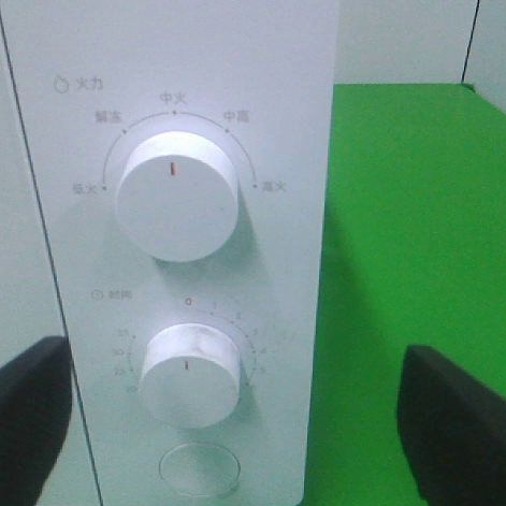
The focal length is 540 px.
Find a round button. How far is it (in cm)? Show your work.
Pixel: (199, 468)
Endpoints: (159, 470), (240, 470)
Size in the image = 240 - 159 = 81 px
Real size ~ 3.5 cm
Depth = focal length * real size / size in the image = 540 * 3.5 / 81 = 23.3 cm
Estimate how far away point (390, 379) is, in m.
0.330
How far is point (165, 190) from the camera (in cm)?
15.6
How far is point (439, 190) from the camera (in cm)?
55.9
